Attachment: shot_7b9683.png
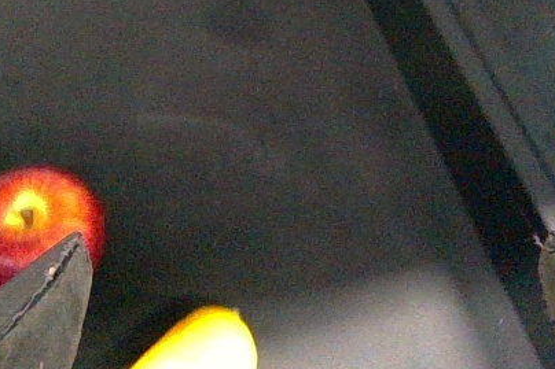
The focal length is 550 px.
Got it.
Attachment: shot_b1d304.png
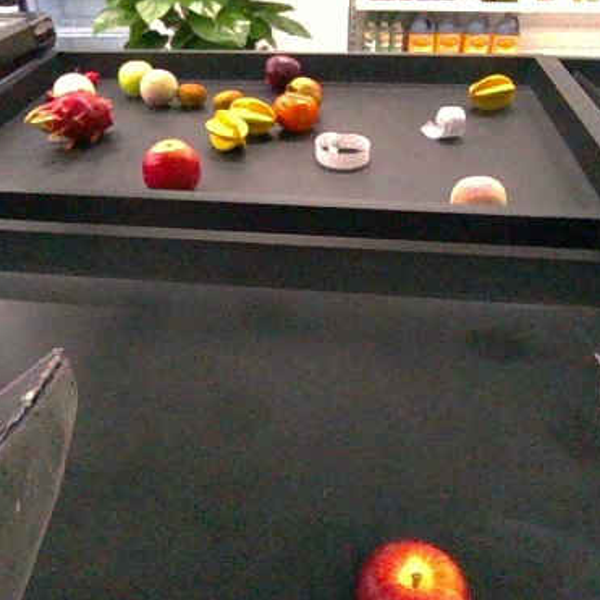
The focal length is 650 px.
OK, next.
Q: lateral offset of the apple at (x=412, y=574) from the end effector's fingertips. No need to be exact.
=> right by 87 millimetres
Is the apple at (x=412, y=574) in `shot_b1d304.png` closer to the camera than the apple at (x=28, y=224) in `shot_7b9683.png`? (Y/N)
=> N
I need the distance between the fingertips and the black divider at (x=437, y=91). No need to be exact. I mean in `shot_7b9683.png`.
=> 389 millimetres
